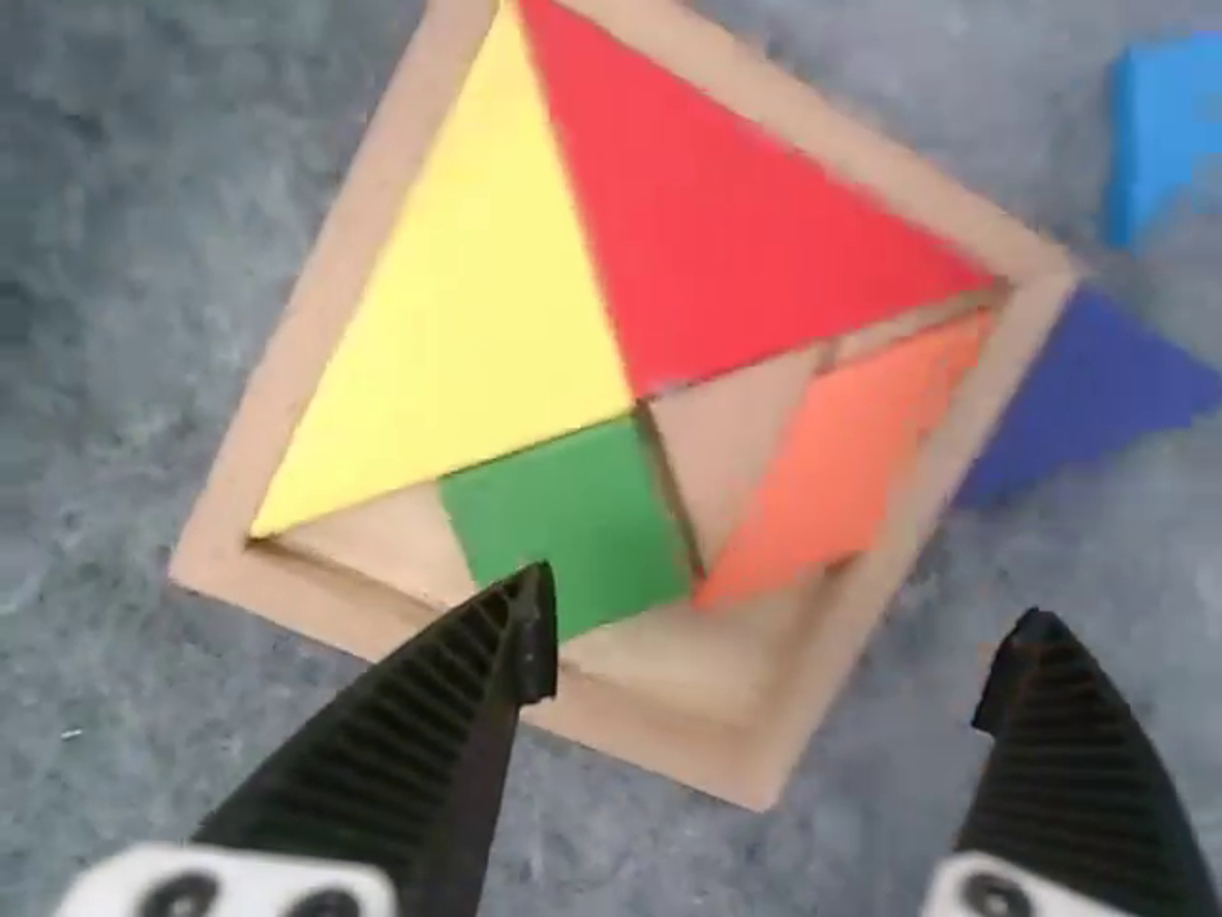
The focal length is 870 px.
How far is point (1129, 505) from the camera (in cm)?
17.7
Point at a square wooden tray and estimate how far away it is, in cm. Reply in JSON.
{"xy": [329, 316], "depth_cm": 14.0}
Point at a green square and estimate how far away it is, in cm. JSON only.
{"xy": [564, 526], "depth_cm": 14.9}
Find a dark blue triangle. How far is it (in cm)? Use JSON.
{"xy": [1098, 383], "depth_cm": 16.0}
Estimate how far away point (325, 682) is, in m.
0.159
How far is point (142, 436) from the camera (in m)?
0.147
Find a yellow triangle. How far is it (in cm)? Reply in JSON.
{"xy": [468, 325], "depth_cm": 14.2}
